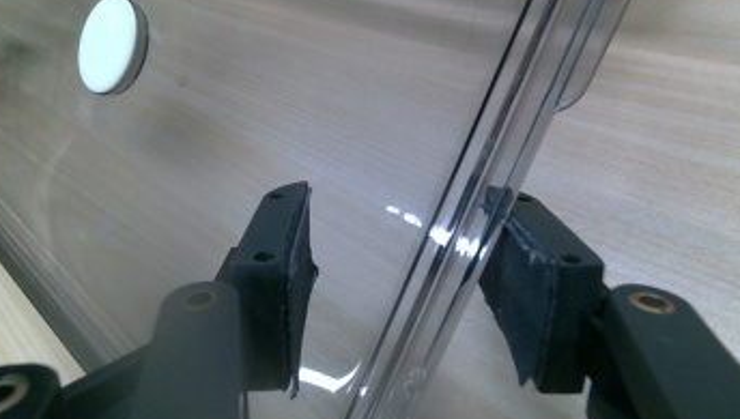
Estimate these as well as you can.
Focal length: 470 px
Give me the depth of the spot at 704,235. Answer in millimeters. 115 mm
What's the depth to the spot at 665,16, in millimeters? 142 mm
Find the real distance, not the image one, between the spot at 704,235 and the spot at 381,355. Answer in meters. 0.086 m
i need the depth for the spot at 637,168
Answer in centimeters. 12.7 cm
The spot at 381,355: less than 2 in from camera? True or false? false
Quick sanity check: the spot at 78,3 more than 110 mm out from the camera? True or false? true
